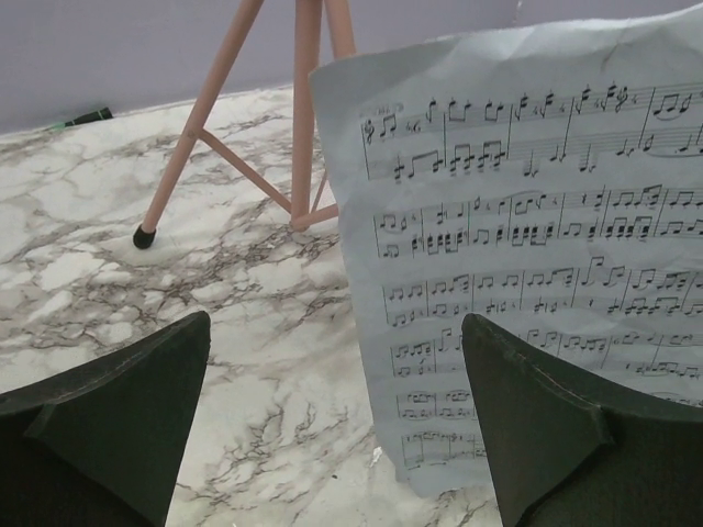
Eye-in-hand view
- To slip past the music stand at pixel (189, 139) without contact, should the gripper travel along the left or right part of the frame?
- right
- Does the right side of the frame lie nearer to the music stand at pixel (189, 139) than the left side does?
- no
